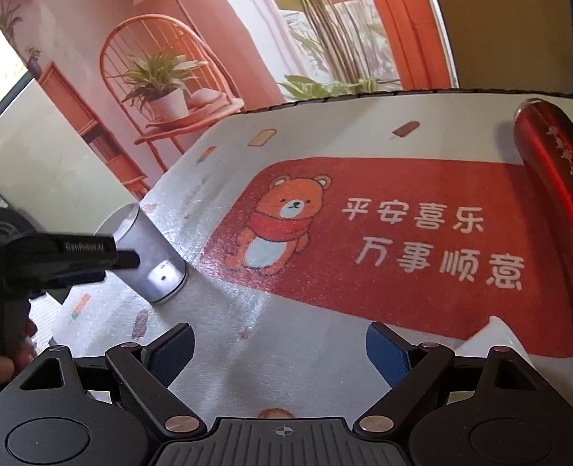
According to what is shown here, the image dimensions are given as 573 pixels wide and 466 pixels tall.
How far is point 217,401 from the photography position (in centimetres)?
23.0

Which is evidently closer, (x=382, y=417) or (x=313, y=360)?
(x=382, y=417)

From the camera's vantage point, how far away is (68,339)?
0.372 m

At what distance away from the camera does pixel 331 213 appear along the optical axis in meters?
0.317

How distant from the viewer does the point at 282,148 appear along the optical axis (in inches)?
17.62

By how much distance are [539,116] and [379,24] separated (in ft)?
1.441

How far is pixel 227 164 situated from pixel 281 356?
33.1cm

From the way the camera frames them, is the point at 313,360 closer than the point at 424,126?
Yes

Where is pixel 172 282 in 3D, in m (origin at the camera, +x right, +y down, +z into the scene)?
(-0.122, 0.052, 0.335)

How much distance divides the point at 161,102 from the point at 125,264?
0.783 metres

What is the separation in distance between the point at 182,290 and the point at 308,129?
0.910ft

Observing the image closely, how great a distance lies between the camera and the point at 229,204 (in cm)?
40.8

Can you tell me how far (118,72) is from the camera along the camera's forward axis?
2.605 ft

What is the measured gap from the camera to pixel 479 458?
4.0 cm

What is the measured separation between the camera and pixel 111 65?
2.545 feet

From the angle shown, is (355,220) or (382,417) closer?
(382,417)

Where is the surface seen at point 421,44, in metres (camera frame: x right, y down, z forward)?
(0.260, -0.368, 0.526)

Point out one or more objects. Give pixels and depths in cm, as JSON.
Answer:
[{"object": "cup", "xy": [149, 250], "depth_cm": 30.7}, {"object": "red bear mat", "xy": [384, 250], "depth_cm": 26.1}]
